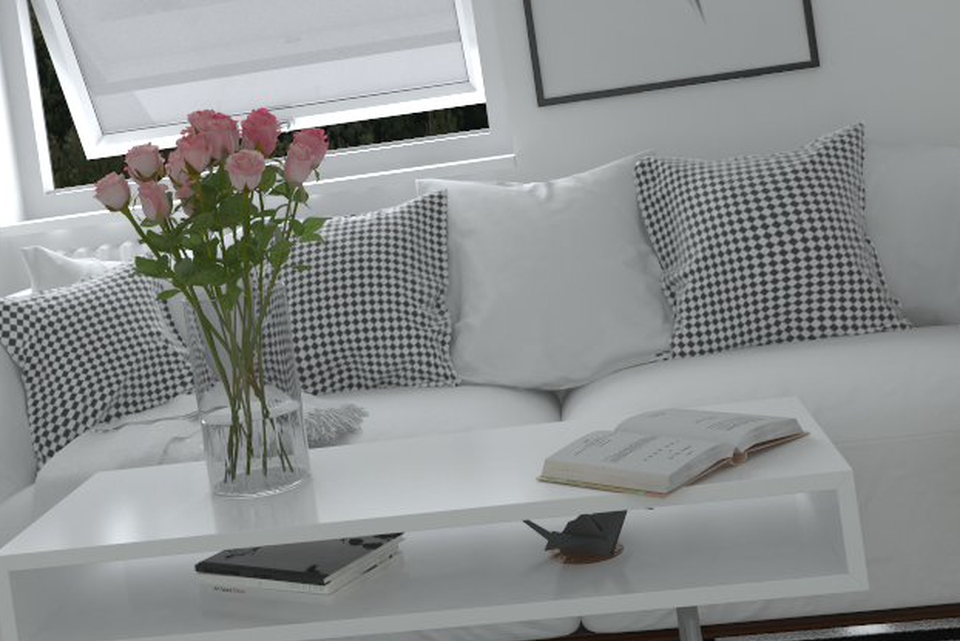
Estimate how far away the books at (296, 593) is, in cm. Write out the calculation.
Edges: (198, 585), (404, 559)
Physical size ≈ 32.1 cm
Size in the image = √((404 - 198)² + (585 - 559)²) = 208 px
Focal length ≈ 1370 px
Depth = focal length · physical size / size in the image = 1370 · 32.1 / 208 = 211.4 cm
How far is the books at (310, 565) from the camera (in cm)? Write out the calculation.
Edges: (197, 578), (402, 559)
Physical size ≈ 31.9 cm
Size in the image = √((402 - 197)² + (578 - 559)²) = 206 px
Depth = focal length · physical size / size in the image = 1370 · 31.9 / 206 = 212.2 cm
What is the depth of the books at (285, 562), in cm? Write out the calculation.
Edges: (195, 571), (396, 551)
Physical size ≈ 31.3 cm
Size in the image = √((396 - 195)² + (571 - 551)²) = 202 px
Depth = focal length · physical size / size in the image = 1370 · 31.3 / 202 = 212.3 cm
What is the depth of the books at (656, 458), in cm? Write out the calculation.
Edges: (541, 478), (803, 432)
Physical size ≈ 38.6 cm
Size in the image = √((803 - 541)² + (478 - 432)²) = 266 px
Depth = focal length · physical size / size in the image = 1370 · 38.6 / 266 = 198.8 cm
